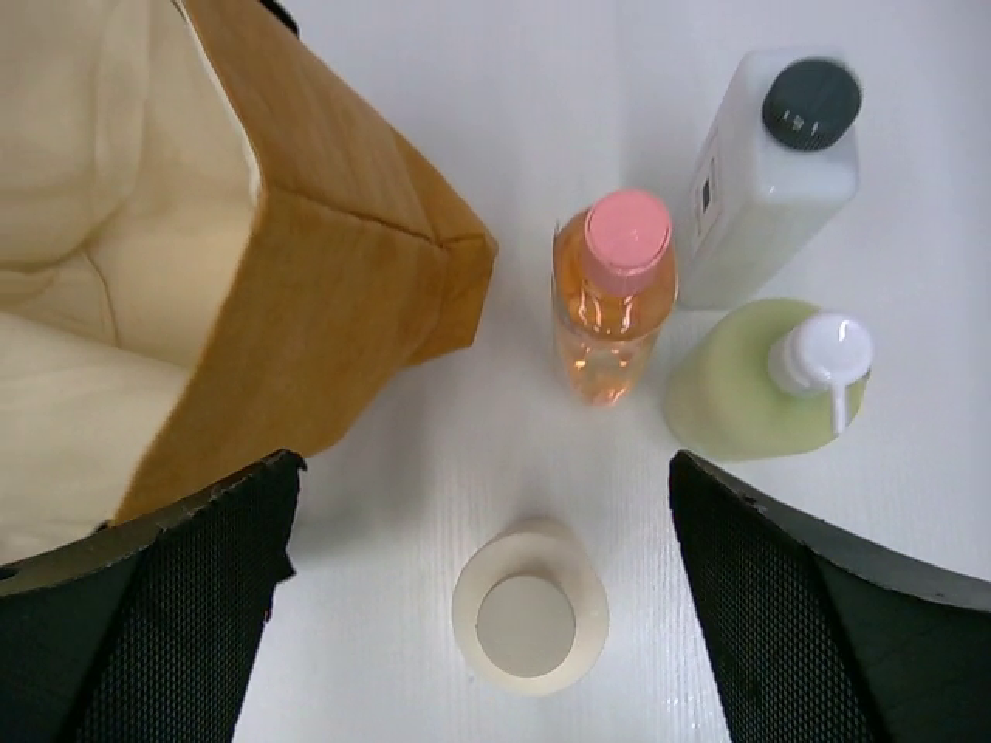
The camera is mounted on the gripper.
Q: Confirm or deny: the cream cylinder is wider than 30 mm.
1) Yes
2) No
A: 1
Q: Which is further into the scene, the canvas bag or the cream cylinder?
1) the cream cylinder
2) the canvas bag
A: 1
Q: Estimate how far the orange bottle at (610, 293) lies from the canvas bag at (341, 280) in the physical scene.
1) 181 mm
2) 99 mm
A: 2
